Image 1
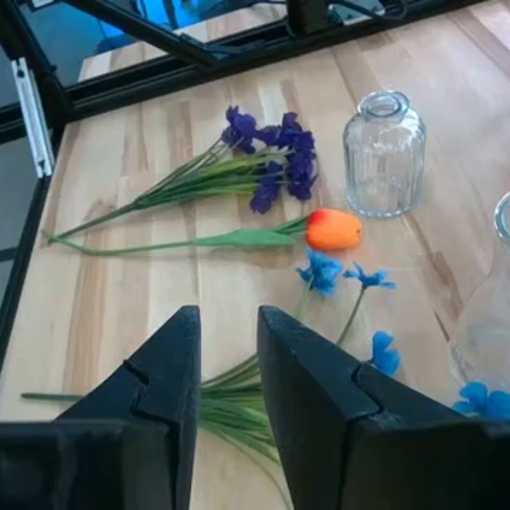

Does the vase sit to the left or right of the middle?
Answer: right
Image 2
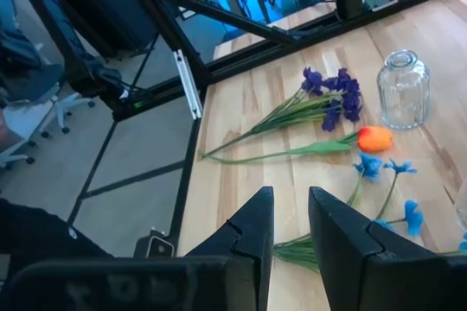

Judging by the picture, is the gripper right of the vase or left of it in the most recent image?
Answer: left
